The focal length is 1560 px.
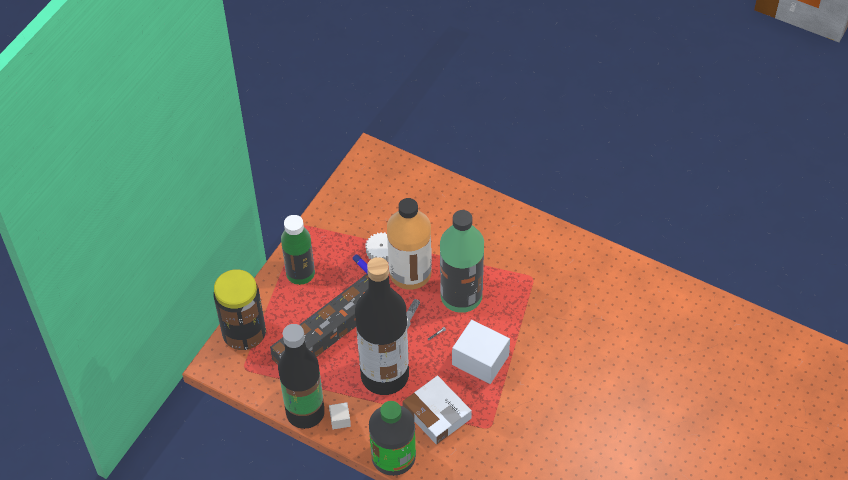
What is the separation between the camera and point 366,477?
3035 mm

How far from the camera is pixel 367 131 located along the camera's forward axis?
3531mm

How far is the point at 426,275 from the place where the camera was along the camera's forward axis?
99.50 inches

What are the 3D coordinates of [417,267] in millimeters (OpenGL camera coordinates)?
(-10, -44, -2491)

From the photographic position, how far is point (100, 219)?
8.528ft

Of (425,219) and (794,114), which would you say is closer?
(425,219)

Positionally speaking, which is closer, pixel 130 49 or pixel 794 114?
pixel 130 49

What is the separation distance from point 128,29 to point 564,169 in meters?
1.30

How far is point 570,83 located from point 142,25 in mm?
1382

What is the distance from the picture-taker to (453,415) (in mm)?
2374

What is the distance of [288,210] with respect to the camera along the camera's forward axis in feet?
11.18

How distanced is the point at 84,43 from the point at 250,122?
1219 mm

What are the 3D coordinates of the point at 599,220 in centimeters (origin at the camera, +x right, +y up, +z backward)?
(37.9, 4.2, -338.1)

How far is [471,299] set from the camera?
8.159 ft

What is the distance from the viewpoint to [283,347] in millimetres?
2432

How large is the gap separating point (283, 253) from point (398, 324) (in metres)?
0.30

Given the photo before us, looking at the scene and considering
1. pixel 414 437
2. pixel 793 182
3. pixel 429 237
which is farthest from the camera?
pixel 793 182
